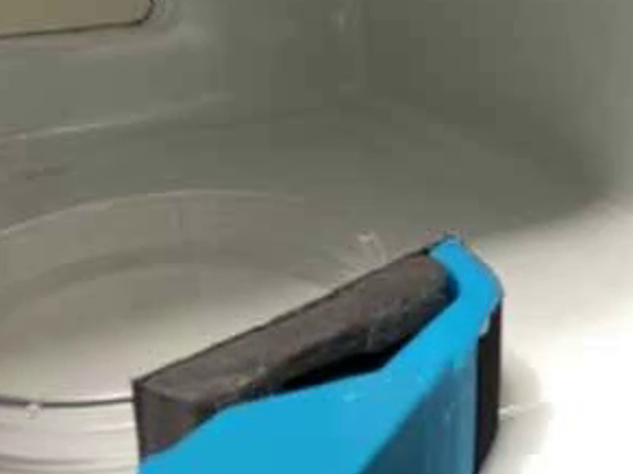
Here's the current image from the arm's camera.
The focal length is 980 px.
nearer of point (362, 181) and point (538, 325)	point (538, 325)
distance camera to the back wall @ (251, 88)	36.9cm
